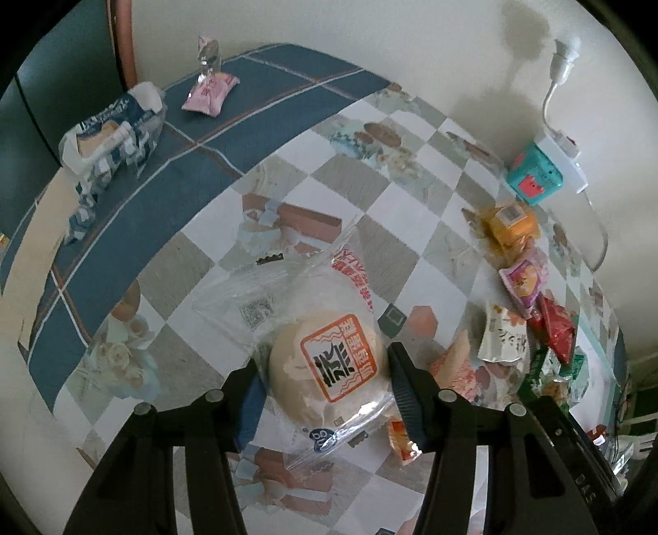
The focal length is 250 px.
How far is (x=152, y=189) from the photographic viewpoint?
0.630 ft

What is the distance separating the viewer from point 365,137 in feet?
0.892

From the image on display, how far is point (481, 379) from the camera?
7.84 inches

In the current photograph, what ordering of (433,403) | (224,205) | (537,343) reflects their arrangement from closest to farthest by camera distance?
(433,403)
(224,205)
(537,343)

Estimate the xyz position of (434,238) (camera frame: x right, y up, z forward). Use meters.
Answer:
(0.109, 0.045, 0.239)

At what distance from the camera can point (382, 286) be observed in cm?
20.9

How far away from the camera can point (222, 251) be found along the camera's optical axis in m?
0.190

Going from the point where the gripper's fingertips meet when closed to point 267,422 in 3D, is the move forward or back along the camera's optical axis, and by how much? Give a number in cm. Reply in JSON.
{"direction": "forward", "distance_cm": 2.5}

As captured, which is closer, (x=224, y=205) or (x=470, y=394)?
(x=470, y=394)

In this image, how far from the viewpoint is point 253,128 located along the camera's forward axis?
0.798 feet

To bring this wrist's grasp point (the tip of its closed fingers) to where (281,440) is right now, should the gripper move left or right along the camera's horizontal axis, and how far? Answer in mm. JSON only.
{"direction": "left", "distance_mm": 33}

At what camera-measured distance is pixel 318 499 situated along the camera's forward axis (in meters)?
0.139

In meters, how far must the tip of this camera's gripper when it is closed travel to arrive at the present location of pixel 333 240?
0.109

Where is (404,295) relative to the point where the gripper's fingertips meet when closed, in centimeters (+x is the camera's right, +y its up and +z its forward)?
(6.6, 2.4, 8.0)

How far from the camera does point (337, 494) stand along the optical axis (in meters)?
0.143

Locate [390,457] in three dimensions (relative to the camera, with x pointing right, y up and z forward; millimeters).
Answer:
(49, -139, 161)

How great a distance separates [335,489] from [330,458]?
30 millimetres

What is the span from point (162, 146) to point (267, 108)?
0.459 feet

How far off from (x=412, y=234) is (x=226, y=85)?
30.3 cm

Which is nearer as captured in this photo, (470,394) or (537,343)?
(470,394)

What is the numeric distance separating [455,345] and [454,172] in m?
0.243

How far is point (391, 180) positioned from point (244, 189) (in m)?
0.154

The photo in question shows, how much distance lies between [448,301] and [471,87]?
38.5 cm

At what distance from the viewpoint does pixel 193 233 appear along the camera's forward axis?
7.43 inches

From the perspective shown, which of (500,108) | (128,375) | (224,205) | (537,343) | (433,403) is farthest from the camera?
(500,108)

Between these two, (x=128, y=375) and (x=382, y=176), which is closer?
(x=128, y=375)

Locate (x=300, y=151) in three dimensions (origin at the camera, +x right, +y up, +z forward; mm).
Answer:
(-30, 140, 242)
